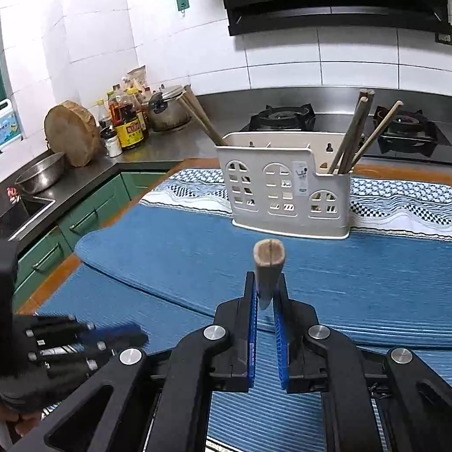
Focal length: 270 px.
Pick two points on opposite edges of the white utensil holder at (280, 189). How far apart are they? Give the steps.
Actual span: about 15.6 cm
Edge pixels: (282, 234), (283, 131)
Span in pixels = sqrt((283 - 282)^2 + (234 - 131)^2) = 103 px
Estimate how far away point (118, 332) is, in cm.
19.8
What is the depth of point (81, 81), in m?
0.924
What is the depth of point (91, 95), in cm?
99.5
